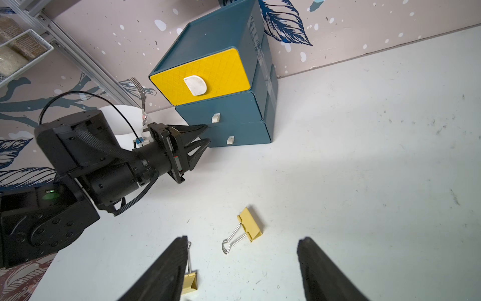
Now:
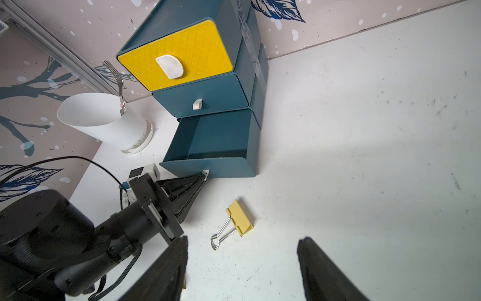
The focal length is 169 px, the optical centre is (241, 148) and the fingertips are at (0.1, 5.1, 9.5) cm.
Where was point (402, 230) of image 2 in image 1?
[404, 241]
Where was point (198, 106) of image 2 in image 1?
[216, 119]
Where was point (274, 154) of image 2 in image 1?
[283, 166]
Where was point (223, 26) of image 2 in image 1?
[244, 53]
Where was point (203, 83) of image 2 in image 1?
[222, 100]
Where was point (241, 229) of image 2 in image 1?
[251, 235]
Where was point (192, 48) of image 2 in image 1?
[216, 70]
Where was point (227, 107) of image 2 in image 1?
[242, 121]
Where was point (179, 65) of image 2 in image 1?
[204, 84]
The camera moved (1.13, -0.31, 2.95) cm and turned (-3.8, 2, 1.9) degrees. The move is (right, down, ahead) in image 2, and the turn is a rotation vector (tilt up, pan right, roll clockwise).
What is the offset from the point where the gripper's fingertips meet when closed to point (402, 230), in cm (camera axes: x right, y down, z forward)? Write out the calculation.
Match in image 1: (404, 241)
Lens distortion: small
Corrected for the turn = (404, 241) rotated by (3.8, -2, -1.9) degrees = (391, 219)
Disparity in x = 391 - 402 = -11 px
Pixels from centre = 391 - 241 = 150 px
Depth = (focal length * move right - pixels from centre * move ahead) / disparity = (169 * 1.13 - 150 * 2.95) / (-11) = (190.97 - 442.5) / (-11) = -251.53 / (-11) = 22.9 cm
Right of the camera ≈ 21.9 cm
Down from the camera ≈ 10.3 cm
Offset = (right, down, depth) - fingertips = (21.9, 10.3, 22.9) - (0.1, 5.1, 9.5) = (21.8, 5.2, 13.4) cm
Between the fingers? no
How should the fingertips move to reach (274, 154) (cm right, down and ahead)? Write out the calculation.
Match in image 1: (283, 166)
Lens distortion: small
Corrected for the turn = (283, 166) rotated by (3.8, -2, -1.9) degrees = (277, 153)
Disparity in x = 277 - 274 = 3 px, too small to triangulate
Estimated depth ≈ 34.2 cm
Right of the camera = (x - centre x) * depth / focal length = (274 - 241) * 34.2 / 169 = 6.7 cm
Down from the camera = (y - centre y) * depth / focal length = (154 - 148) * 34.2 / 169 = 1.2 cm
Offset = (right, down, depth) - fingertips = (6.7, 1.2, 34.2) - (0.1, 5.1, 9.5) = (6.6, -3.9, 24.7) cm
Between the fingers? no
